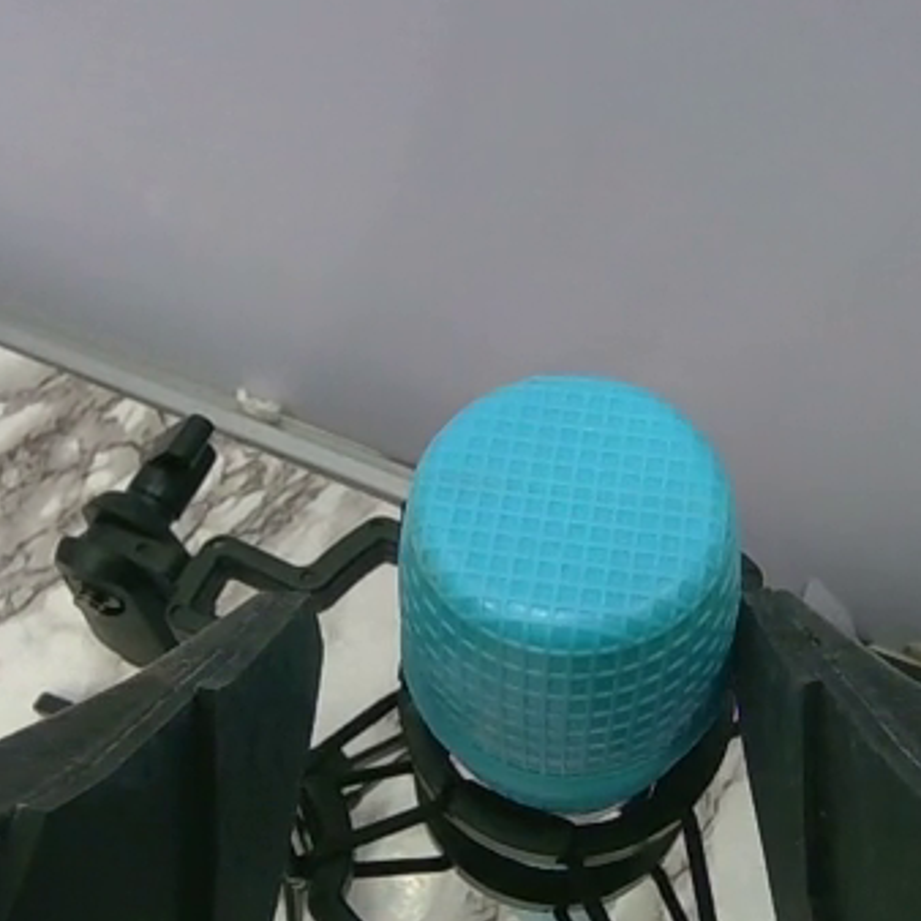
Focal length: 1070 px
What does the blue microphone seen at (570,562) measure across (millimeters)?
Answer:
42 mm
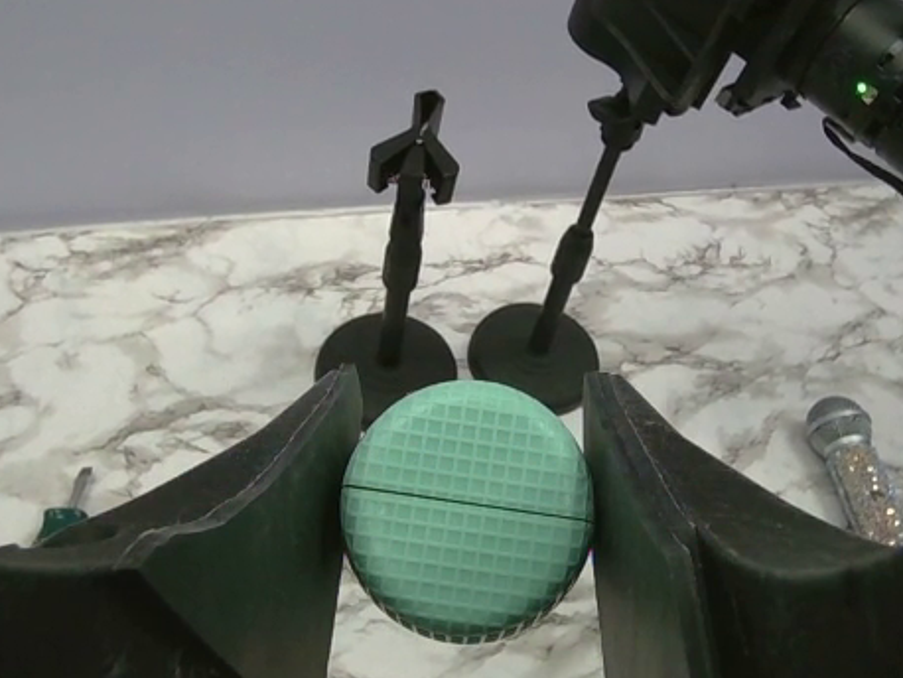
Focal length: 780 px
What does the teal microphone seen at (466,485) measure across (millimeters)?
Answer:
36 mm
